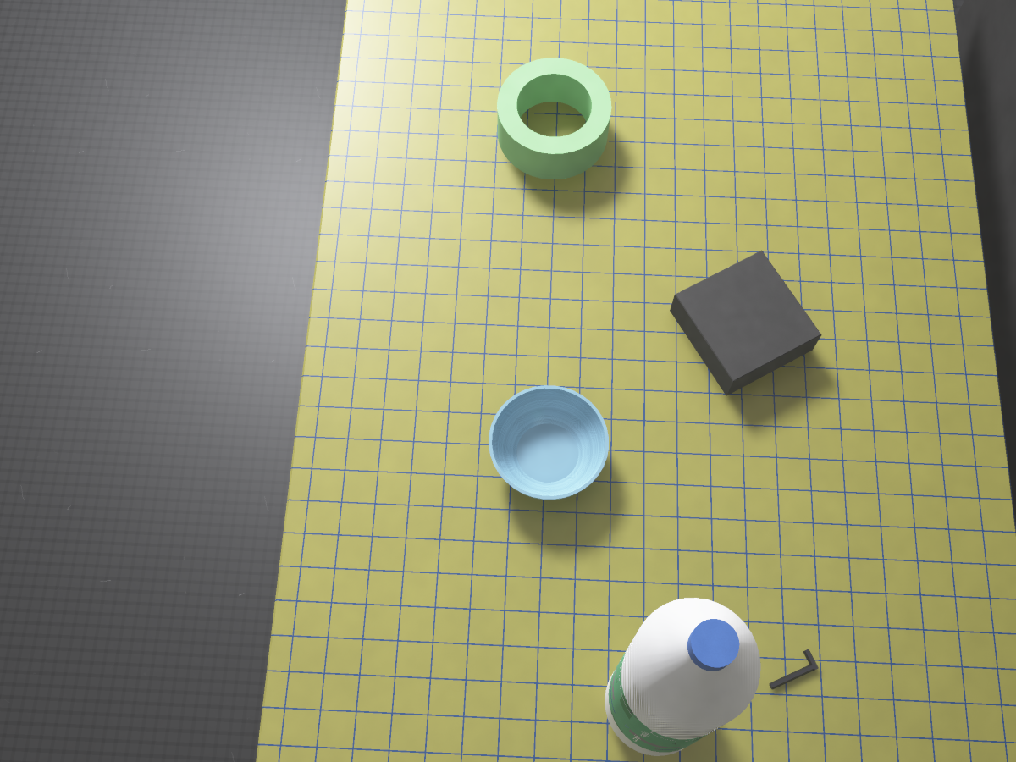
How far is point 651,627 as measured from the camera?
0.800 m

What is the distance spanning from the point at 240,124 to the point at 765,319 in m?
1.174

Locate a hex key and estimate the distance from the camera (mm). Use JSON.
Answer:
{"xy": [797, 672], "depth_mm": 1024}

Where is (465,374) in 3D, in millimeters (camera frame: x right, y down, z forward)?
(-41, -6, 1133)

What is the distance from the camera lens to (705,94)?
1253mm

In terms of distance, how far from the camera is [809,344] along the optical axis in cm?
111.6

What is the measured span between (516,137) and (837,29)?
39.4 cm

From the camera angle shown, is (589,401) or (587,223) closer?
(589,401)

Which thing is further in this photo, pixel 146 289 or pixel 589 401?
pixel 146 289

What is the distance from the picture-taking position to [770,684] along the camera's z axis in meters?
1.021

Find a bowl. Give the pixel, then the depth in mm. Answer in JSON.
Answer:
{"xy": [549, 442], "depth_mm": 1103}

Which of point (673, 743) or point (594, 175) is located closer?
point (673, 743)

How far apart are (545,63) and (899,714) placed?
0.709 meters

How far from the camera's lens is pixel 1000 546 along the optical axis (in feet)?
3.514

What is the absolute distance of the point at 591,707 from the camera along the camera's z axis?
40.06 inches

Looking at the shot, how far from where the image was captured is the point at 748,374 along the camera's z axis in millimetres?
1097

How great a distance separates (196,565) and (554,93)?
889 millimetres

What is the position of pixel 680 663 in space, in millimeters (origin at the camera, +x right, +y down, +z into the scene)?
(111, 181, 757)

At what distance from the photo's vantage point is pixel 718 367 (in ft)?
3.637
